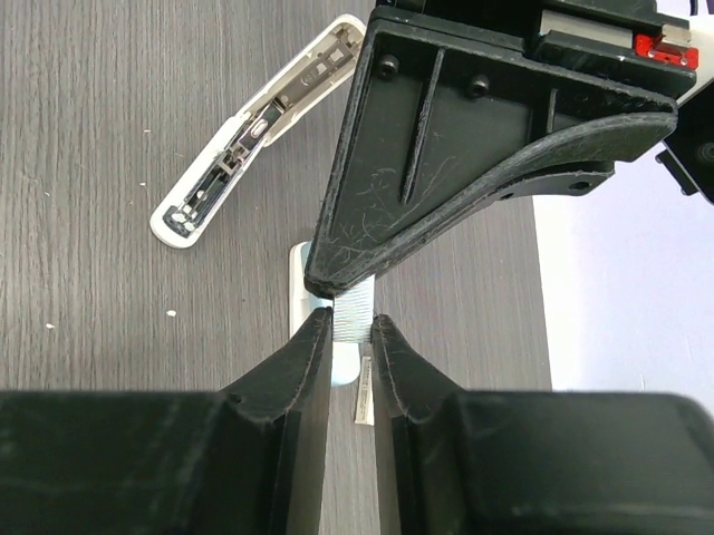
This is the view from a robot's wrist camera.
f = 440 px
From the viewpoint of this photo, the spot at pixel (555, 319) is 617 mm away.
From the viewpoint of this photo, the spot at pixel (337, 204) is 132 mm away.
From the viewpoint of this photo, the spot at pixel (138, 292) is 255 mm away.
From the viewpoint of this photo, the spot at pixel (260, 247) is 314 mm away.
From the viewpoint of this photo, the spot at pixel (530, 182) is 159 mm away.
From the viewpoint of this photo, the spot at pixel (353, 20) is 245 mm away.
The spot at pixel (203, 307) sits 280 mm from the camera.
